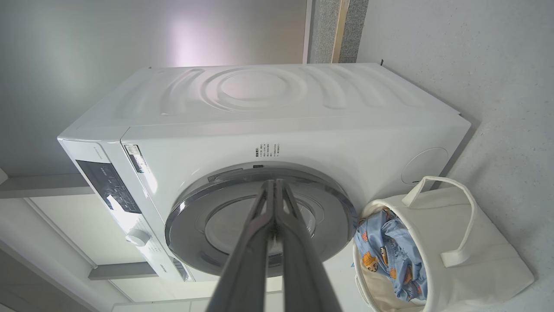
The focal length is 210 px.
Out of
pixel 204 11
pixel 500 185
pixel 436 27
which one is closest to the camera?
pixel 500 185

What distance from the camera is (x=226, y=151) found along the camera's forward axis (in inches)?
16.39

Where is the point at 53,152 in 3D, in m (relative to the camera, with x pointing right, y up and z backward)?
(-1.460, 0.016, -1.344)

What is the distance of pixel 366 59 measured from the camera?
0.88m

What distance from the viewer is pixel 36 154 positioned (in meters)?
1.33

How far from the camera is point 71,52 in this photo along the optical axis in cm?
105.6

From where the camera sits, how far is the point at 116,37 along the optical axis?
41.60 inches

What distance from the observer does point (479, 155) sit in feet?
1.48

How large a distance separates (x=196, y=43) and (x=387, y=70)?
968 mm

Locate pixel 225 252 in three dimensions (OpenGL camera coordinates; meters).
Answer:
(-0.141, -0.279, -0.606)

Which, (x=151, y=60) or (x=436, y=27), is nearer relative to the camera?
(x=436, y=27)

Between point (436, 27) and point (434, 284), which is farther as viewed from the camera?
point (436, 27)

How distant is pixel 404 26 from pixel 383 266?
0.71 m

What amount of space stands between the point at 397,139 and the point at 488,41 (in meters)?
0.28

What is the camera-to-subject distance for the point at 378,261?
50.3cm

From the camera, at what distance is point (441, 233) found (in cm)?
38.2

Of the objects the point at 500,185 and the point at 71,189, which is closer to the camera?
the point at 500,185

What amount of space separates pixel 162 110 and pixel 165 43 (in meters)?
0.88

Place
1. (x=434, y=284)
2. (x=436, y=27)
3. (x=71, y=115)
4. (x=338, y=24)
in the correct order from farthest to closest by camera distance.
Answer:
(x=71, y=115)
(x=338, y=24)
(x=436, y=27)
(x=434, y=284)

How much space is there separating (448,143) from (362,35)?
65.2 cm

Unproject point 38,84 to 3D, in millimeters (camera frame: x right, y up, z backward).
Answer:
(-1324, 398, -1125)

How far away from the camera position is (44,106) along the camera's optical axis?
119.6cm

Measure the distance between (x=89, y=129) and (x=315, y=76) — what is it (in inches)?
22.87
